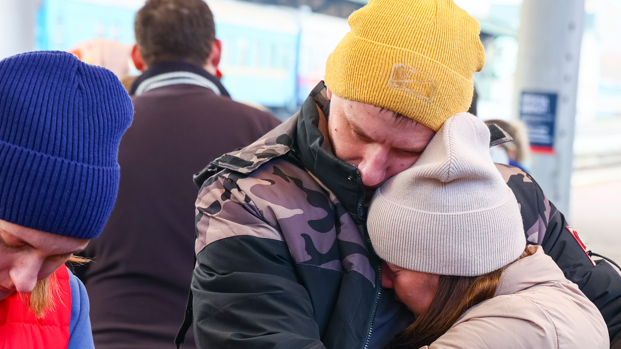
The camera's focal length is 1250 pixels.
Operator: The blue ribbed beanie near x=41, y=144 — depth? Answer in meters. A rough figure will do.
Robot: Close to 1.44 meters.
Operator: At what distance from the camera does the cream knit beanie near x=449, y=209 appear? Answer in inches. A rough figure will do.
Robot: 64 inches from the camera.
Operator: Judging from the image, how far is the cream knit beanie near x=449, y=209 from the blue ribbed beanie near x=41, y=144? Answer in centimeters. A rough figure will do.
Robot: Estimated: 53 centimeters.
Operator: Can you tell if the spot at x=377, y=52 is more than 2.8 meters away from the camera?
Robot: no
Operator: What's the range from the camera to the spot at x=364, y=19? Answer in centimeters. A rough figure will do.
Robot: I'd estimate 170 centimeters.
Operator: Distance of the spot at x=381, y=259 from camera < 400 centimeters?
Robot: yes
